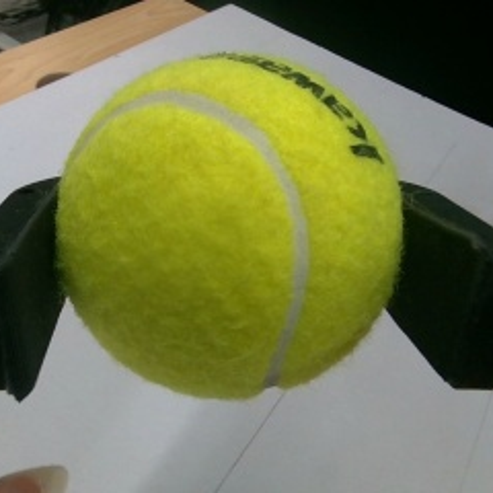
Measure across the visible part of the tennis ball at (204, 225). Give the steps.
Actual size ≈ 6.6 cm
Endpoints: (58, 225), (401, 225)
Size in the image = 401 − 58 = 343 px
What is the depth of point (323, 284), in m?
0.075
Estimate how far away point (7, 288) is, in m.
0.076
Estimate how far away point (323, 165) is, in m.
0.074
